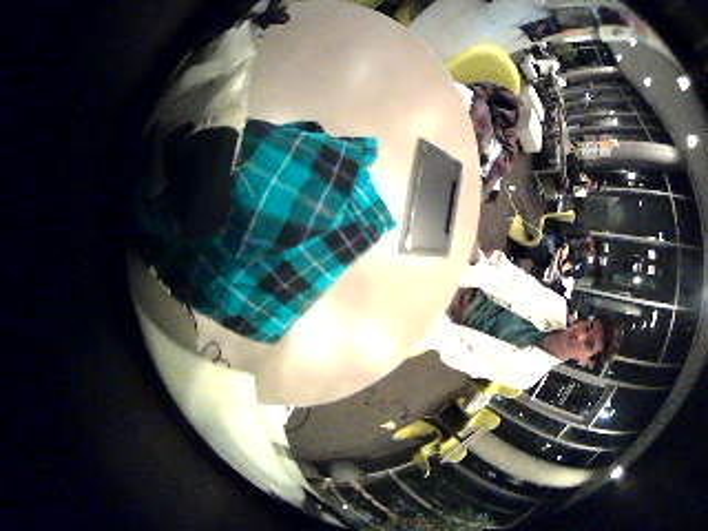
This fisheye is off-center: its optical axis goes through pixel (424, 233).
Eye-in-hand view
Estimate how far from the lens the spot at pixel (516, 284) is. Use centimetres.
65.8 cm
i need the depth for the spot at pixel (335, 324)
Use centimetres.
23.5 cm
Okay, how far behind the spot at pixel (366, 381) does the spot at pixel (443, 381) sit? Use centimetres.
139.2 cm
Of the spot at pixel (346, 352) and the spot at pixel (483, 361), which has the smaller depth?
the spot at pixel (346, 352)
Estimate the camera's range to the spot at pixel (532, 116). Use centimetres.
192.2 cm
